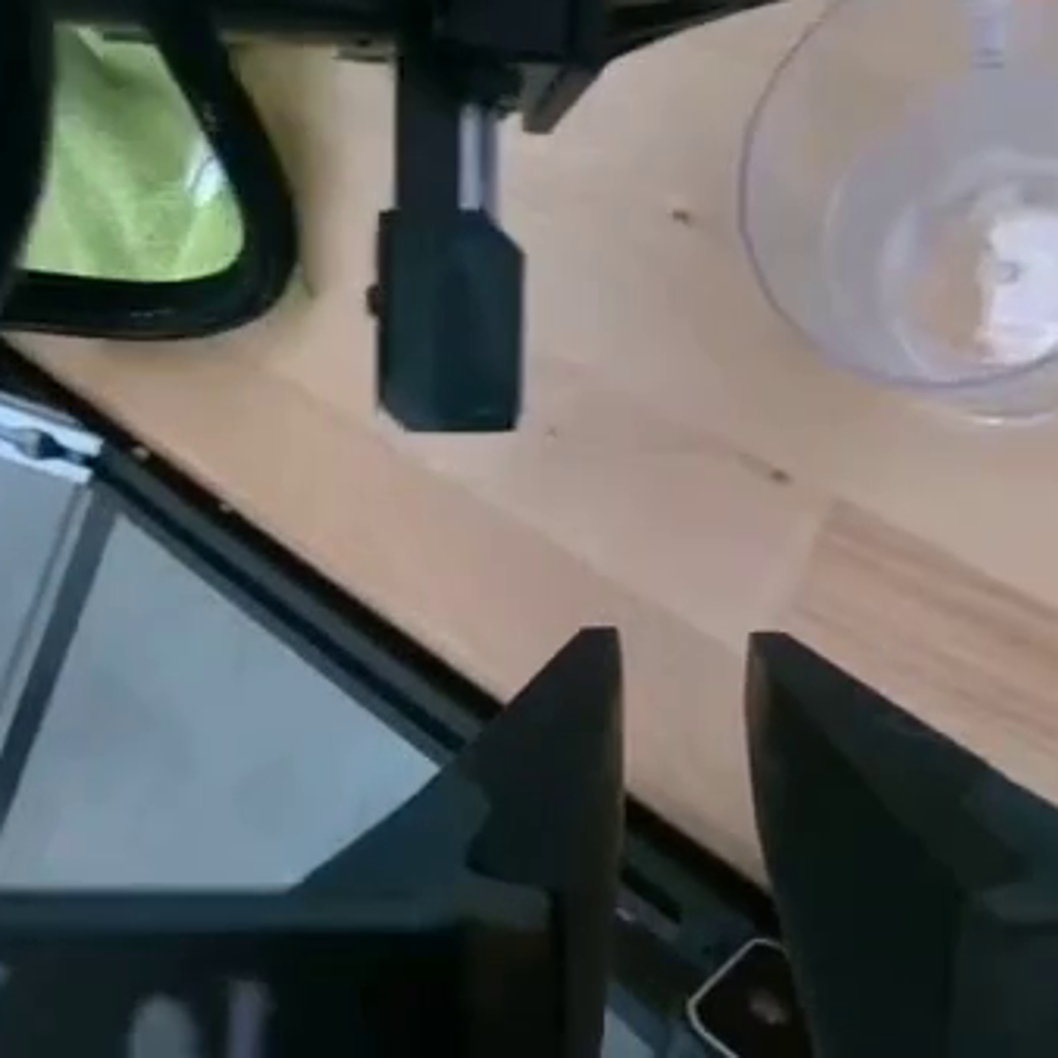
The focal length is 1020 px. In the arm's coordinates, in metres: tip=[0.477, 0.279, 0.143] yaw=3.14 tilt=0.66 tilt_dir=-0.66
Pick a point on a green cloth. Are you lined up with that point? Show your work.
Green cloth: at (136, 217)
Going straight down, the gripper lands at: (979, 586)
Error right in the image ≈ -0.276 m
Error up in the image ≈ 0.121 m
Image right, in the arm's axes = (cos(yaw), sin(yaw)) = (cos(3.14), sin(3.14)) = (-1.000, 0.002)
Image up, in the arm's axes = (-sin(yaw), cos(yaw)) = (-0.002, -1.000)
Move = error right × image right + error up × image up = -0.276 × (-1.000, 0.002) + 0.121 × (-0.002, -1.000) = (0.276, -0.122) m
New position = tip + move = (0.477, 0.279) + (0.276, -0.122) = (0.753, 0.157) m
Distance to move = √(0.276² + (-0.122)²) = 0.302 m
Lined up (within 0.02 m)? 0.302 ≥ 0.02, so no
